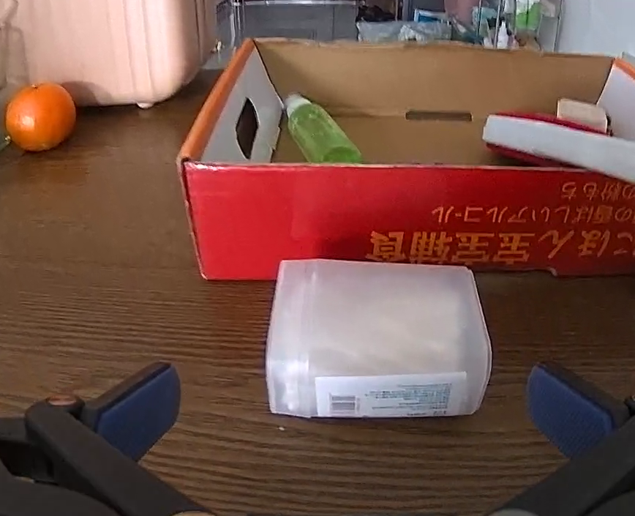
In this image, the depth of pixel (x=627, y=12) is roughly 125.8 centimetres.
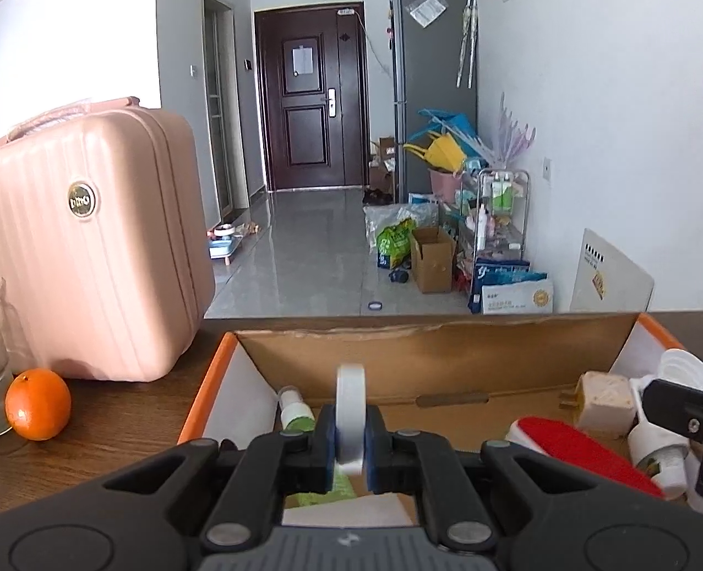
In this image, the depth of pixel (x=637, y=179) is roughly 92.1 centimetres.
